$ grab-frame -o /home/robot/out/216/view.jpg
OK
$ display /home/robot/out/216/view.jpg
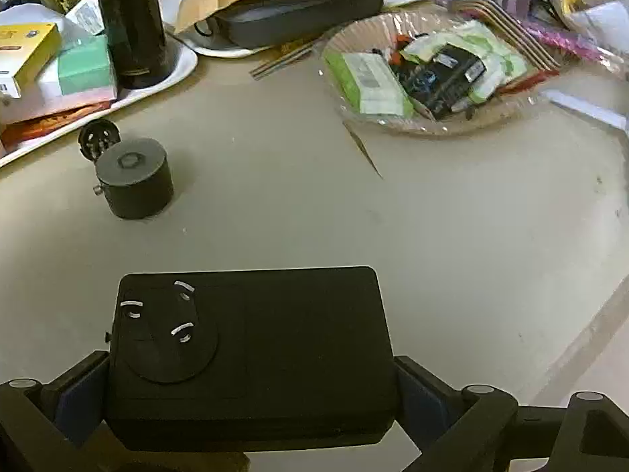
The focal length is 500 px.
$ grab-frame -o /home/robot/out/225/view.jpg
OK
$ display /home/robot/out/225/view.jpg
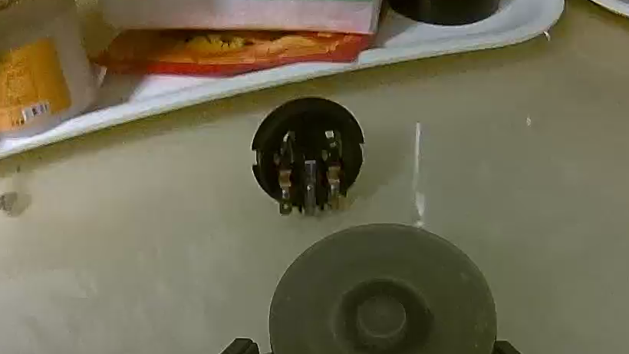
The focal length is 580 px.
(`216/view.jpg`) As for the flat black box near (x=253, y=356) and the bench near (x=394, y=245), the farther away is the bench.
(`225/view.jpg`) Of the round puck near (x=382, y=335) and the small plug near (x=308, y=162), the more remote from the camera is the small plug.
